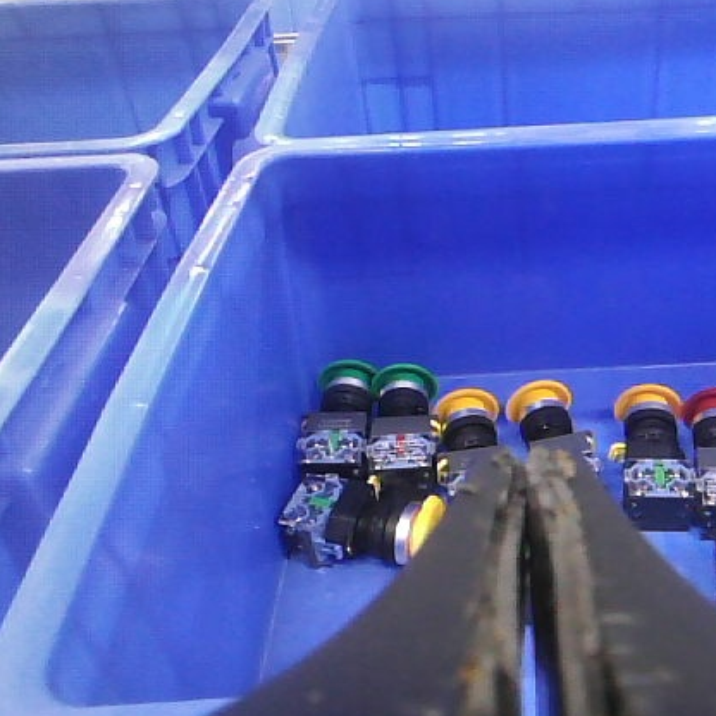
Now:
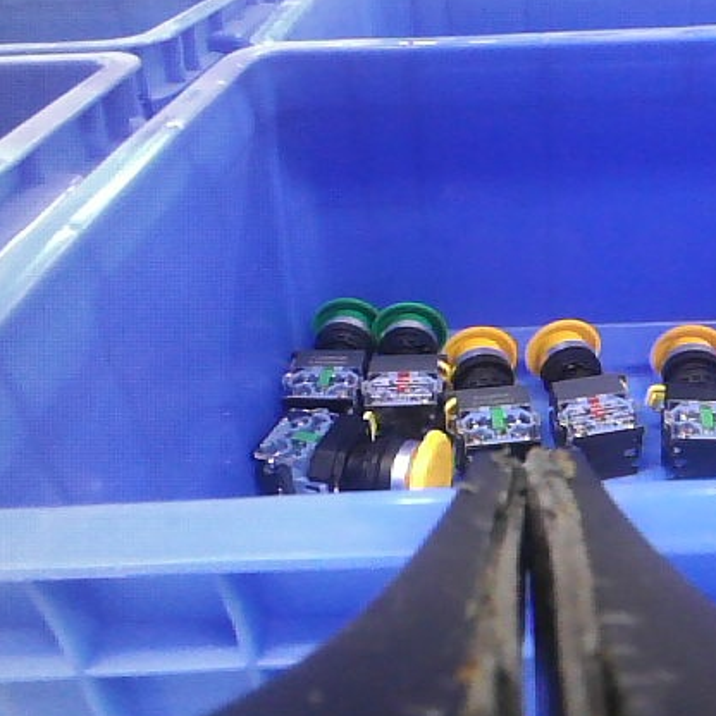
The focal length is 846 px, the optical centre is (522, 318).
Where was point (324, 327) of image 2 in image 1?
[329, 387]
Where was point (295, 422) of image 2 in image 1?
[310, 487]
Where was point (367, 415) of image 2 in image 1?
[371, 479]
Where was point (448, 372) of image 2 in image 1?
[439, 430]
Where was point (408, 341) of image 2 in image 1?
[404, 402]
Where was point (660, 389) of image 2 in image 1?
[621, 447]
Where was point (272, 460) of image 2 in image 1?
[294, 525]
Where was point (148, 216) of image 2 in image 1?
[192, 360]
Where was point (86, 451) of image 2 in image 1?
[163, 579]
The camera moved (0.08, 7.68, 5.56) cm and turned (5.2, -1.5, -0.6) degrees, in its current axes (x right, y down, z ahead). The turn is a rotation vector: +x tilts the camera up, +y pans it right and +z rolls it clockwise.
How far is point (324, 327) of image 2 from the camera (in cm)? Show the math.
Match in image 1: (329, 387)
Lens distortion: small
Without the rotation = (329, 387) rotated by (-5.2, 1.5, 0.6) degrees = (349, 463)
Shift in y = 463 - 327 = 136 px
Pixels from centre = 463 - 318 = 145 px
Depth = (focal length * move down - pixels from centre * move ahead) / shift = (846 * 7.68 - 145 * 5.56) / 136 = (6497.28 - 806.2) / 136 = 5691.08 / 136 = 41.8 cm
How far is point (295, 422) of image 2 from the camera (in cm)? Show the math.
Match in image 1: (310, 487)
Lens distortion: small
Without the rotation = (310, 487) rotated by (-5.2, 1.5, 0.6) degrees = (327, 565)
Shift in y = 565 - 422 = 143 px
Pixels from centre = 565 - 318 = 247 px
Depth = (focal length * move down - pixels from centre * move ahead) / shift = (846 * 7.68 - 247 * 5.56) / 143 = (6497.28 - 1373.32) / 143 = 5123.96 / 143 = 35.8 cm
